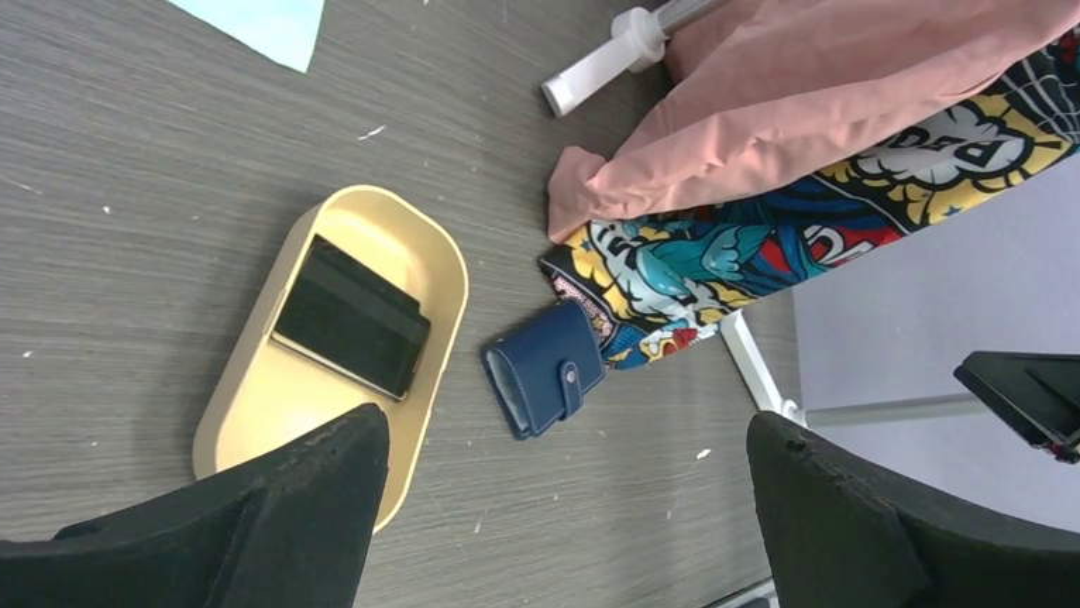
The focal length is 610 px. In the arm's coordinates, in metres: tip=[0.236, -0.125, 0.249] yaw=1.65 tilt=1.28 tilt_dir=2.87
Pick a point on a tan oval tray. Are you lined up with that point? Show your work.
Tan oval tray: pixel (278, 395)
Going straight down, the gripper lands at: (214, 455)
Offset right in the image ≈ 0.027 m
Offset up in the image ≈ 0.033 m
Image right, in the arm's axes = (cos(yaw), sin(yaw)) = (cos(1.65), sin(1.65)) = (-0.079, 0.997)
Image up, in the arm's axes = (-sin(yaw), cos(yaw)) = (-0.997, -0.079)
Move = offset right × image right + offset up × image up = 0.027 × (-0.079, 0.997) + 0.033 × (-0.997, -0.079) = (-0.035, 0.024) m
Target = tip + move = (0.236, -0.125) + (-0.035, 0.024) = (0.201, -0.101) m
Distance to move = √((-0.035)² + 0.024²) = 0.042 m
Lined up (within 0.02 m)? 0.042 ≥ 0.02, so no
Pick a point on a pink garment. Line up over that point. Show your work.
Pink garment: pixel (810, 74)
Going straight down, the gripper lands at: (214, 455)
Offset right in the image ≈ 0.254 m
Offset up in the image ≈ 0.251 m
Image right, in the arm's axes = (cos(yaw), sin(yaw)) = (cos(1.65), sin(1.65)) = (-0.079, 0.997)
Image up, in the arm's axes = (-sin(yaw), cos(yaw)) = (-0.997, -0.079)
Move = offset right × image right + offset up × image up = 0.254 × (-0.079, 0.997) + 0.251 × (-0.997, -0.079) = (-0.270, 0.233) m
Target = tip + move = (0.236, -0.125) + (-0.270, 0.233) = (-0.034, 0.108) m
Distance to move = √((-0.270)² + 0.233²) = 0.357 m
Lined up already (within 0.02 m)? 0.357 ≥ 0.02, so no
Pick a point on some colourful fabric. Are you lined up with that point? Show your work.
Colourful fabric: pixel (660, 271)
Going straight down, the gripper lands at: (214, 455)
Offset right in the image ≈ 0.326 m
Offset up in the image ≈ 0.174 m
Image right, in the arm's axes = (cos(yaw), sin(yaw)) = (cos(1.65), sin(1.65)) = (-0.079, 0.997)
Image up, in the arm's axes = (-sin(yaw), cos(yaw)) = (-0.997, -0.079)
Move = offset right × image right + offset up × image up = 0.326 × (-0.079, 0.997) + 0.174 × (-0.997, -0.079) = (-0.199, 0.311) m
Target = tip + move = (0.236, -0.125) + (-0.199, 0.311) = (0.037, 0.186) m
Distance to move = √((-0.199)² + 0.311²) = 0.369 m
Lined up (within 0.02 m)? 0.369 ≥ 0.02, so no
